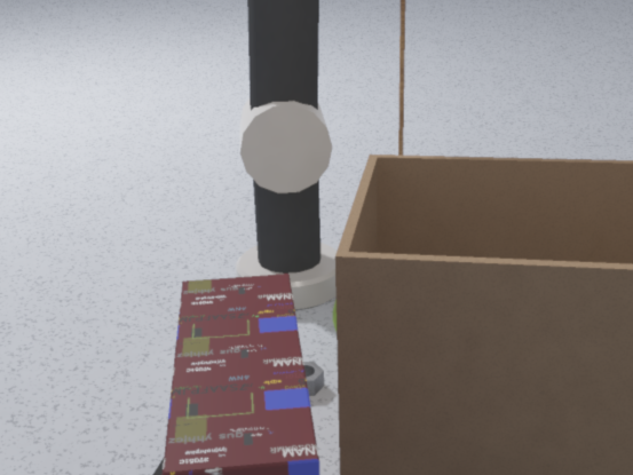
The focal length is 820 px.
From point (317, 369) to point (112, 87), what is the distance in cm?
130.6

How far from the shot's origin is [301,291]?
0.88 meters

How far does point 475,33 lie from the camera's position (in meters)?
2.37

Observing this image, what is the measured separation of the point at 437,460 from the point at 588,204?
249 millimetres

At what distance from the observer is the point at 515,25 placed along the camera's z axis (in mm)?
2468

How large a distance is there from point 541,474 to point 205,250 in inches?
23.59

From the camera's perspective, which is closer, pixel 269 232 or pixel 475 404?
pixel 475 404

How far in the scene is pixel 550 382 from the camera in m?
0.51

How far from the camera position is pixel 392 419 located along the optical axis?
54.4 cm

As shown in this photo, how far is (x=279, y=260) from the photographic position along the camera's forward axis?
2.941ft

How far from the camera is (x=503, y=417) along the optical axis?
53.0 centimetres

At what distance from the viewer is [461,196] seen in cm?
67.7

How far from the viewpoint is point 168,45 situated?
2.35m

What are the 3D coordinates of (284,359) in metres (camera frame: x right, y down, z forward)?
(-0.014, 0.055, 0.370)

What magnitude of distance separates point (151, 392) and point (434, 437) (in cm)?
31.6

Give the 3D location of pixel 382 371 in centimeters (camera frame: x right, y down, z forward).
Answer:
(4.3, 8.6, 53.1)

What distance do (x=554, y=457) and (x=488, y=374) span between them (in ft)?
0.25

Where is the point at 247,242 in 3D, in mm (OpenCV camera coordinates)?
(-89, 6, 1067)

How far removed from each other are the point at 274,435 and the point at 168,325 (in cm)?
57.1
